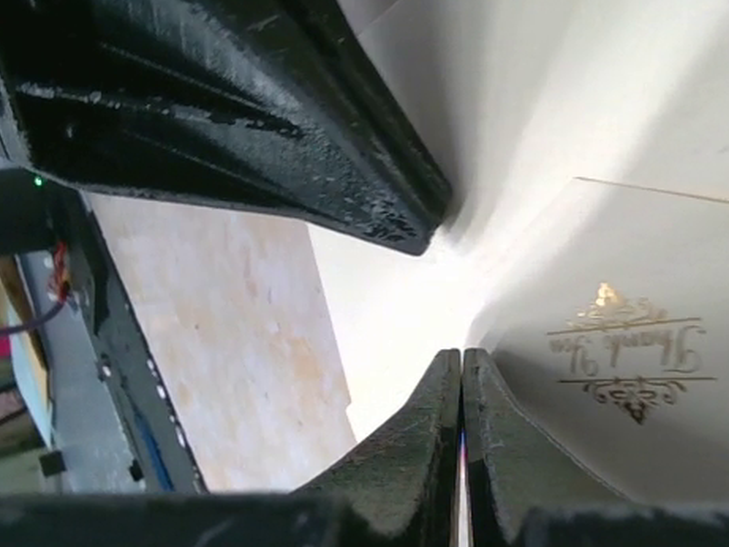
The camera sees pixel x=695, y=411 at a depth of 10.4 centimeters.
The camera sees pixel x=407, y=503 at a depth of 7.1 centimeters.
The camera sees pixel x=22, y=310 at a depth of 82.0 centimeters.
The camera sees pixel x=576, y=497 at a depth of 7.2 centimeters.
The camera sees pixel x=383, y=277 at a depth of 17.9 centimeters.
